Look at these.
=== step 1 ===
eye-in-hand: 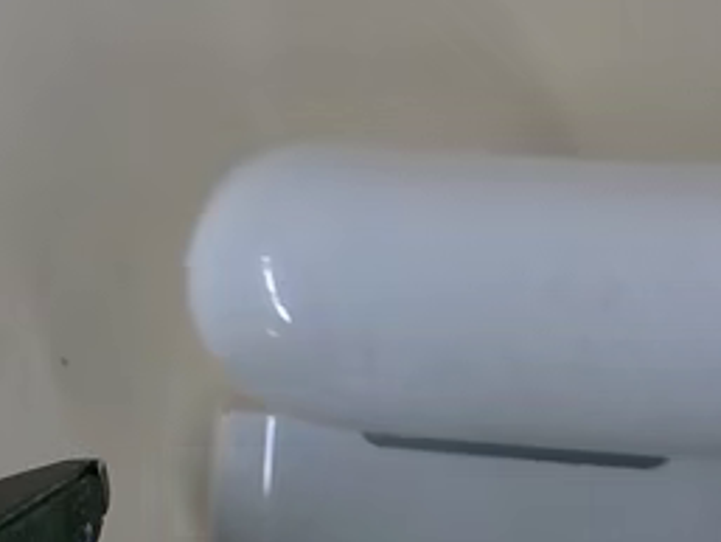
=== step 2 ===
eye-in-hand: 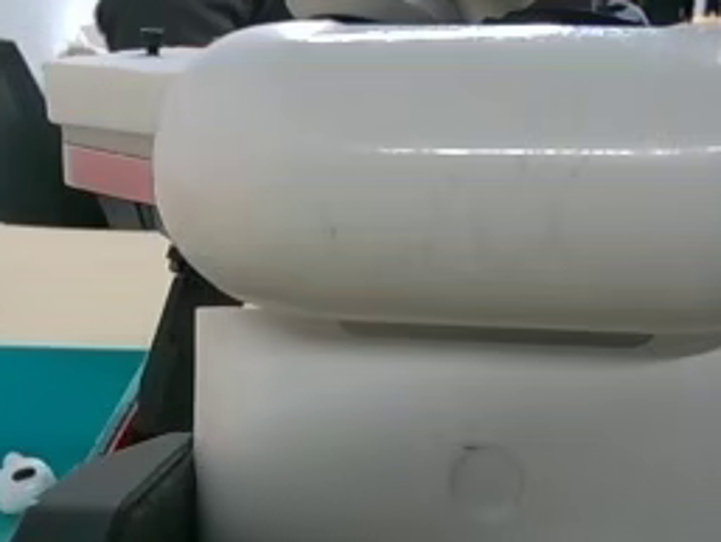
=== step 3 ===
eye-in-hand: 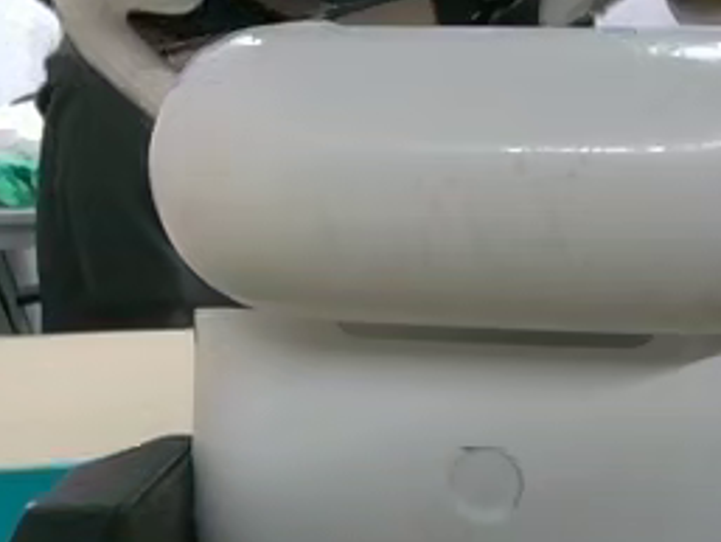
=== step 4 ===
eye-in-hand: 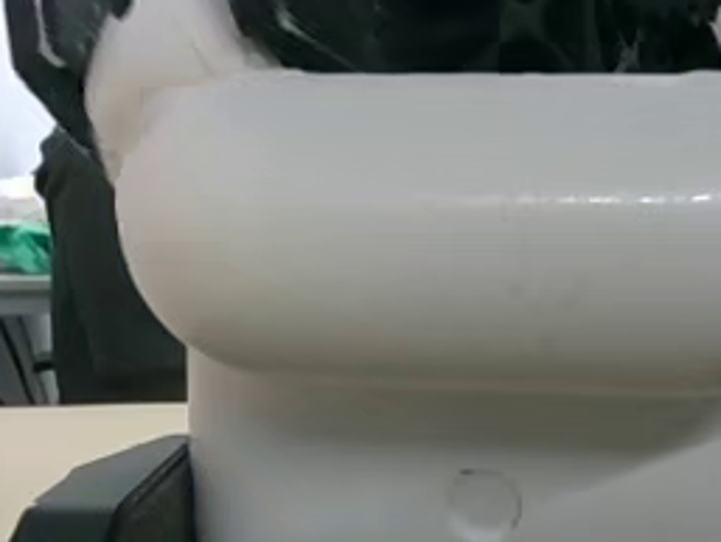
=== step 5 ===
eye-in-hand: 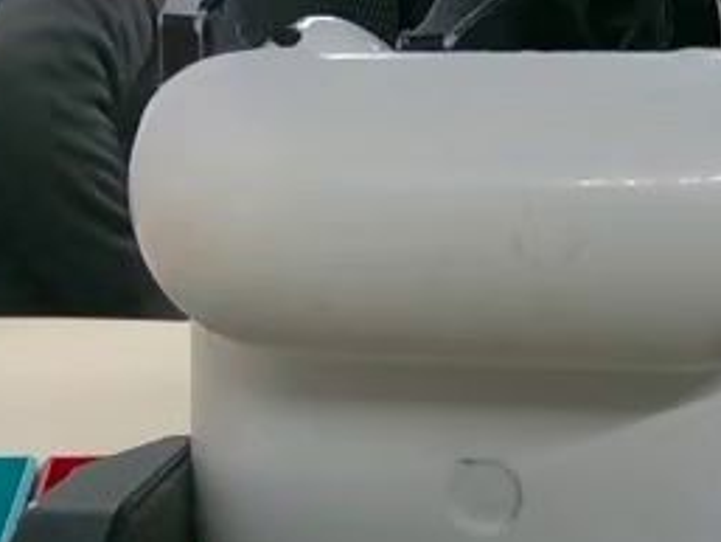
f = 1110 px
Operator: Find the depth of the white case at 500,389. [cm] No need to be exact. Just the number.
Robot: 8
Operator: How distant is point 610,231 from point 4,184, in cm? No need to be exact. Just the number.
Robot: 90
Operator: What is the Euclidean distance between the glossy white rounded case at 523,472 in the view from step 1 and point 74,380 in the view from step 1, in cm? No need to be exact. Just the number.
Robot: 6
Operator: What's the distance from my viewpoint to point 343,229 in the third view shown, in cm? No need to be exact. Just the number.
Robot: 8
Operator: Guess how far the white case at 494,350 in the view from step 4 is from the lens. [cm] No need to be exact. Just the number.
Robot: 8
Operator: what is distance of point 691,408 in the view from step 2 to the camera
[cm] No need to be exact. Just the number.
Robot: 8
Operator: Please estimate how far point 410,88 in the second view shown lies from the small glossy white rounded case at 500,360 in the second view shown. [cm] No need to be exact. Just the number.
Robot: 2
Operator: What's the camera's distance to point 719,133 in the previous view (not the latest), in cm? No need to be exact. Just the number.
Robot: 7
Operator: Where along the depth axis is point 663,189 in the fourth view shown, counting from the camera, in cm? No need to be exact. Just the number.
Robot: 7
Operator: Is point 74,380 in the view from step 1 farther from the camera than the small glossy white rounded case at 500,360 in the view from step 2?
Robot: yes
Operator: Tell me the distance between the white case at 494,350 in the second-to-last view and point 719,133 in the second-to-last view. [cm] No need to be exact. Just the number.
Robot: 2
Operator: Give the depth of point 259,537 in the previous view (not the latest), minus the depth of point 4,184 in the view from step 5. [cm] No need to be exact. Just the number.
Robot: -83
